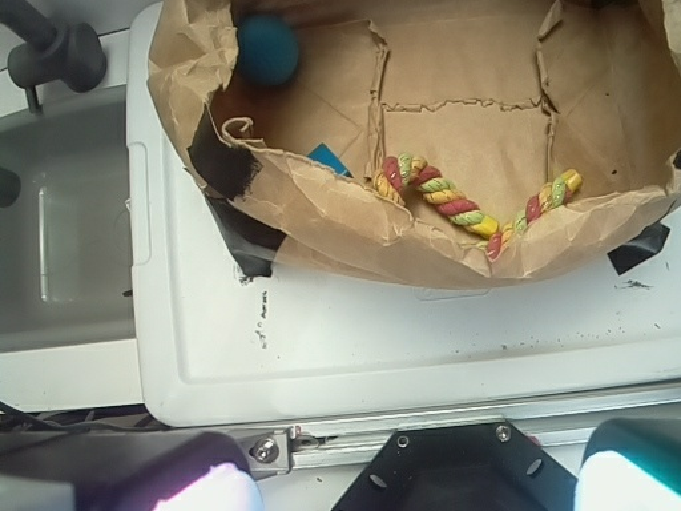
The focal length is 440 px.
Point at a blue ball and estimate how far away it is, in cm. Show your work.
Position in the image: (268, 59)
Opposite edges: (268, 15), (268, 85)
Apparent span = 85 - 15 = 70 px
Physical span ~ 4.1 cm
Depth = focal length * physical span / apparent span = 440 * 4.1 / 70 = 25.8 cm
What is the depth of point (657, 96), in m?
0.254
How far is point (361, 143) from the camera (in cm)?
27.6
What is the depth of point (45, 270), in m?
0.299
